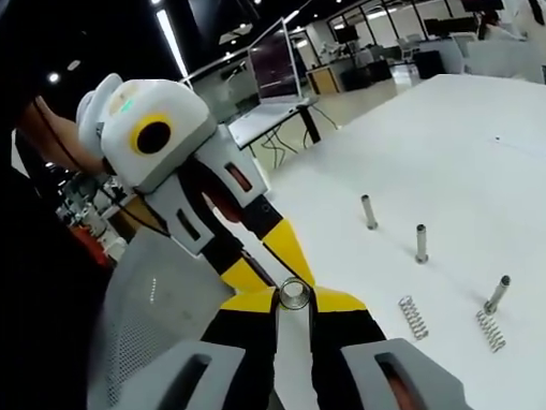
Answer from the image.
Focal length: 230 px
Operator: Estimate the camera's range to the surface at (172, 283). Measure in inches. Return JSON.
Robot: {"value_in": 11.5}
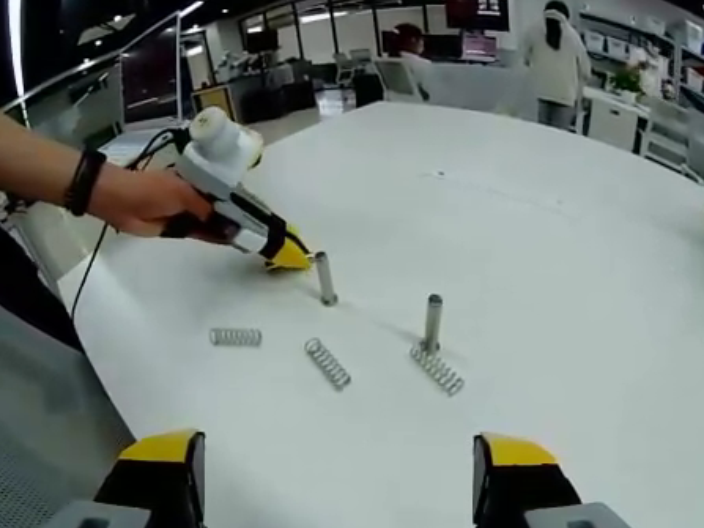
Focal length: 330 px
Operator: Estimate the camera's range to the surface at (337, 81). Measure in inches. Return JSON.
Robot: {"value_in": 199.4}
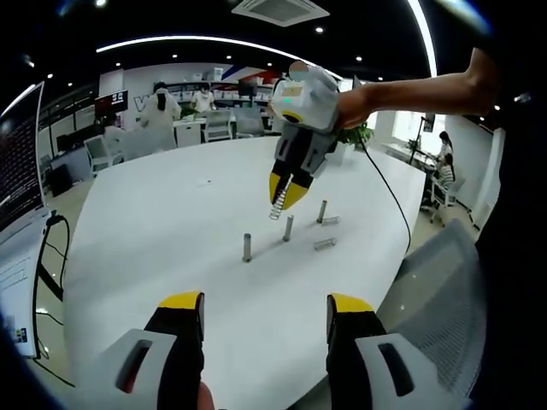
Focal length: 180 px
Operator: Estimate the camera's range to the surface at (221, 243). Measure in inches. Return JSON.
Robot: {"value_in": 13.6}
